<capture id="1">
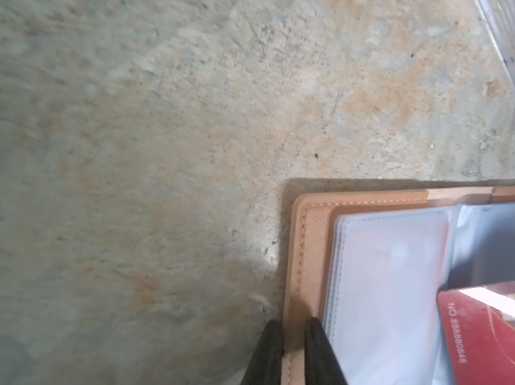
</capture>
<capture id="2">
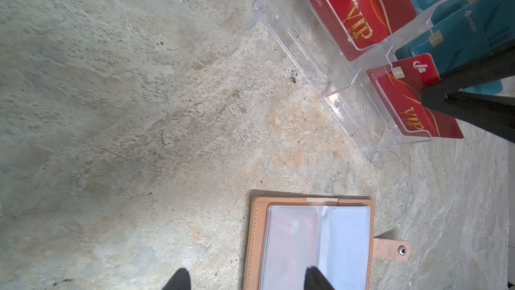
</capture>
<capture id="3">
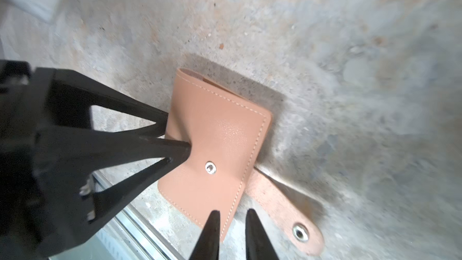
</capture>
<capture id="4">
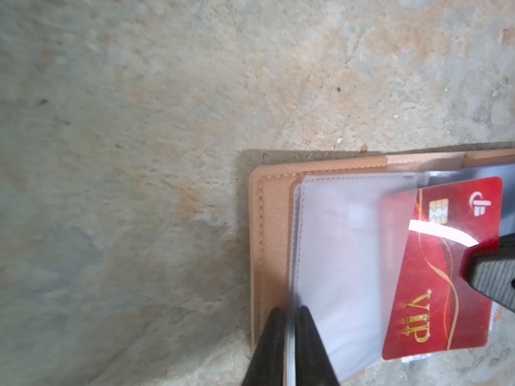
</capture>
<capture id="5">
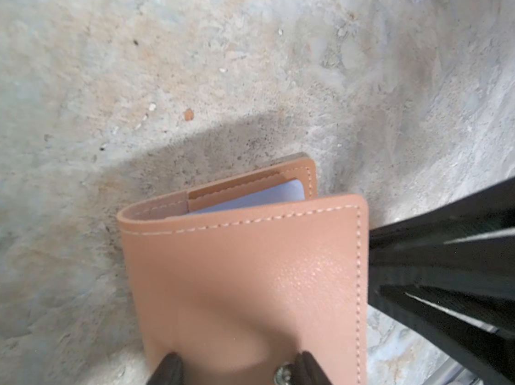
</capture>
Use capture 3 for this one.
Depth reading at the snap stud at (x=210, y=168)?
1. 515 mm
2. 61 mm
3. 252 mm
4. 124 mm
4
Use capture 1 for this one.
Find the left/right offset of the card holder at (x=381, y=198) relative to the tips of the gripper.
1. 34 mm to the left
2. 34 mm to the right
2
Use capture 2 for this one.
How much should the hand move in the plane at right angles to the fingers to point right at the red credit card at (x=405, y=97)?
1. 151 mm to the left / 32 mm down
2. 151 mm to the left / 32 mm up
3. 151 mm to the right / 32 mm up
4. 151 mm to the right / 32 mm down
3
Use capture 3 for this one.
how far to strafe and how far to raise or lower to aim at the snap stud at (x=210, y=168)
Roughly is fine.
13 mm to the left / 3 mm up
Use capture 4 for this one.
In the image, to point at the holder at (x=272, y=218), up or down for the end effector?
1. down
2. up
2
